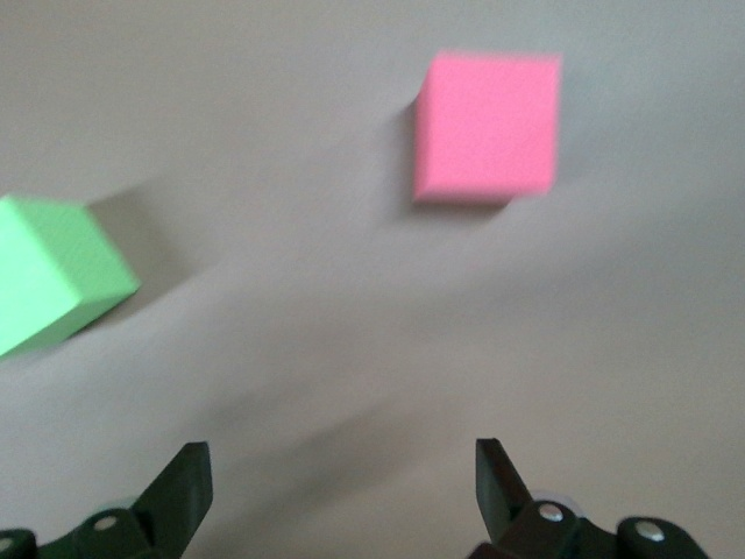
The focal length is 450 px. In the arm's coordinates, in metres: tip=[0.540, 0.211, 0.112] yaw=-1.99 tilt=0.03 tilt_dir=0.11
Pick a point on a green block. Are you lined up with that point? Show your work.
Green block: pixel (51, 273)
Where the gripper would land: (359, 360)
Offset right in the picture ≈ -0.146 m
Offset up in the picture ≈ 0.061 m
Picture right, in the arm's axes = (cos(yaw), sin(yaw)) = (cos(-1.99), sin(-1.99)) = (-0.407, -0.913)
Picture up, in the arm's axes = (-sin(yaw), cos(yaw)) = (0.913, -0.407)
Move = offset right × picture right + offset up × picture up = -0.146 × (-0.407, -0.913) + 0.061 × (0.913, -0.407) = (0.115, 0.108) m
Goal = tip + move = (0.540, 0.211) + (0.115, 0.108) = (0.655, 0.319) m
Distance to move = √(0.115² + 0.108²) = 0.158 m
Lined up (within 0.02 m)? 0.158 ≥ 0.02, so no
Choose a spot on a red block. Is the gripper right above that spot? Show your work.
Red block: pixel (489, 125)
Where the gripper would land: (359, 360)
Offset right in the picture ≈ 0.066 m
Offset up in the picture ≈ 0.127 m
Picture right, in the arm's axes = (cos(yaw), sin(yaw)) = (cos(-1.99), sin(-1.99)) = (-0.407, -0.913)
Picture up, in the arm's axes = (-sin(yaw), cos(yaw)) = (0.913, -0.407)
Move = offset right × picture right + offset up × picture up = 0.066 × (-0.407, -0.913) + 0.127 × (0.913, -0.407) = (0.089, -0.112) m
Goal = tip + move = (0.540, 0.211) + (0.089, -0.112) = (0.629, 0.099) m
Distance to move = √(0.089² + (-0.112)²) = 0.143 m
Lined up (within 0.02 m)? 0.143 ≥ 0.02, so no
